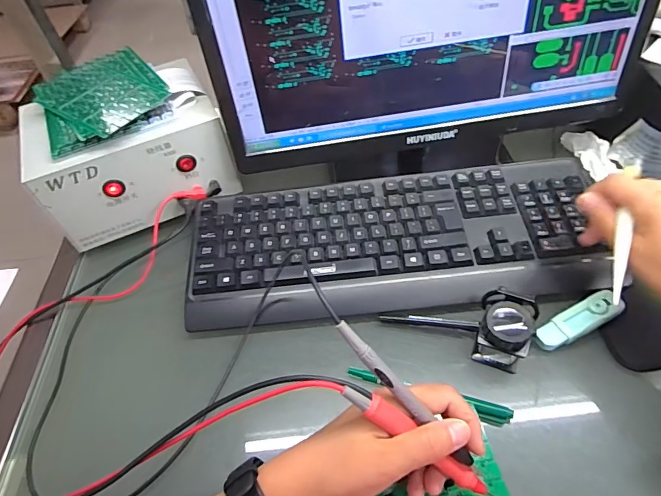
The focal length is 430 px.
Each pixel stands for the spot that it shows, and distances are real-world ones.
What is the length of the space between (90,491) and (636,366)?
44.4cm

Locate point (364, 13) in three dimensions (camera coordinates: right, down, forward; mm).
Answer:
(31, -215, 397)

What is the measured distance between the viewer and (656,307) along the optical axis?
0.407 m

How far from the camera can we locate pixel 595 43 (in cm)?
43.9

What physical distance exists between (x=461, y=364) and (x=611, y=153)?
329 mm

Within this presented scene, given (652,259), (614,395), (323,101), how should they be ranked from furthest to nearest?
(323,101), (614,395), (652,259)

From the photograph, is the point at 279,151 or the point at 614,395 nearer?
the point at 614,395

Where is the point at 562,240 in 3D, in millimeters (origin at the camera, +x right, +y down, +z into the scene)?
(229, -7, 430)

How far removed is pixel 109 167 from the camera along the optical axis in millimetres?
451

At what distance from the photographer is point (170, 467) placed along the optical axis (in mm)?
360

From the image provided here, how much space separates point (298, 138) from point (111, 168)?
0.651 ft

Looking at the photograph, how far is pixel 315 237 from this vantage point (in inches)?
17.97

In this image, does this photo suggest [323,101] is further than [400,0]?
Yes

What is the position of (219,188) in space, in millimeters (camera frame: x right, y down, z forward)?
(-130, -69, 507)

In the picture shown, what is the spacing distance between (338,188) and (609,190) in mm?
257

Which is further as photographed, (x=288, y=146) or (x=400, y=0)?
(x=288, y=146)

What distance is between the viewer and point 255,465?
290 millimetres

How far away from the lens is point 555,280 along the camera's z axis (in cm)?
42.1

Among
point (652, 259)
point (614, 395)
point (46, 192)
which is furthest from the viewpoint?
point (46, 192)

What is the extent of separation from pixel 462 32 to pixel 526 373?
0.324 metres

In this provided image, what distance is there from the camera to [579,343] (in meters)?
0.400

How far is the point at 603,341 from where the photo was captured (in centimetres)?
39.7

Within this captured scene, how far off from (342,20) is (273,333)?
11.86 inches
